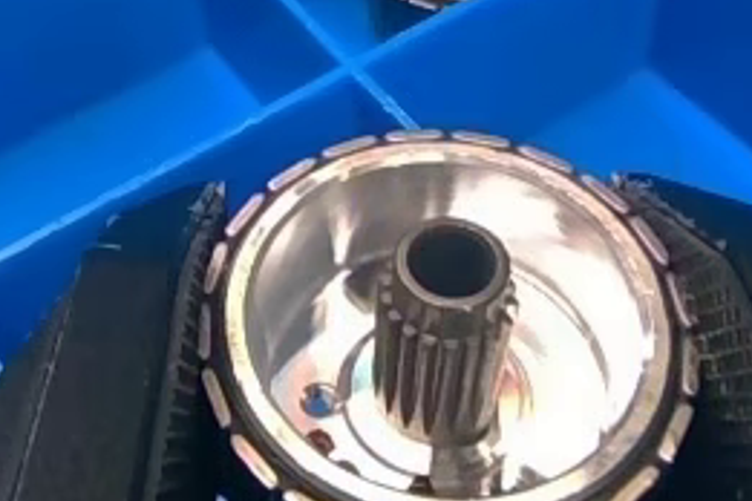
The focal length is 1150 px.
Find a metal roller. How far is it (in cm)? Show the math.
Pixel: (436, 390)
Edges: (210, 276), (650, 497)
Span in pixels = sqrt((650 - 210)^2 + (497 - 276)^2) = 492 px
True span: about 3.3 cm
Depth = focal length * true span / span in pixels = 1150 * 3.3 / 492 = 7.7 cm
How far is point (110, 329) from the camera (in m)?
0.074
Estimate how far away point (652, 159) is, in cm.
17.5
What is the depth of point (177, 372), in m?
0.071
